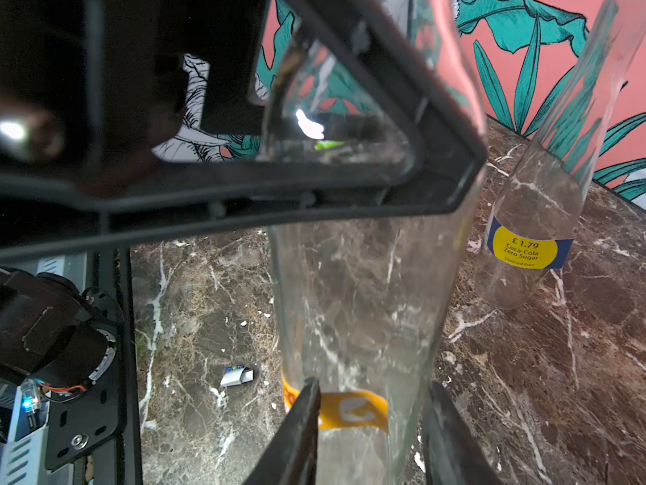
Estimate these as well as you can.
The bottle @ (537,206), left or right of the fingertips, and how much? 14.5 cm to the right.
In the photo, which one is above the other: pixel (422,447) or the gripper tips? The gripper tips.
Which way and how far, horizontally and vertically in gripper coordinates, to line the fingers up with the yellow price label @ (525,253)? 14.9 cm to the right, 6.4 cm down.
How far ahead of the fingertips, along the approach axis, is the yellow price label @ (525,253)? About 18.5 cm.
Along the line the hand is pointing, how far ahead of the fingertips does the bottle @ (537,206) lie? About 17.8 cm.
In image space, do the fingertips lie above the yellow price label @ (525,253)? No.
